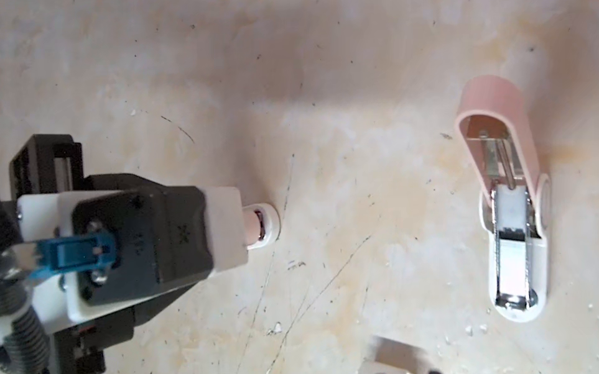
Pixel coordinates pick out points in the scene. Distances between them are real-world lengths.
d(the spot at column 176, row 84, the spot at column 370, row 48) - 18.4 cm
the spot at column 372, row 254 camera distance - 24.4 cm
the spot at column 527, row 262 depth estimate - 17.1 cm
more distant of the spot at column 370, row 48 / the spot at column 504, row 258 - The spot at column 370, row 48
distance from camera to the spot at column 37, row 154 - 21.0 cm
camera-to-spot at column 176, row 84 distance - 36.4 cm
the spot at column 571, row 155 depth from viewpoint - 16.7 cm
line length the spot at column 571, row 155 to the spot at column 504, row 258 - 5.4 cm
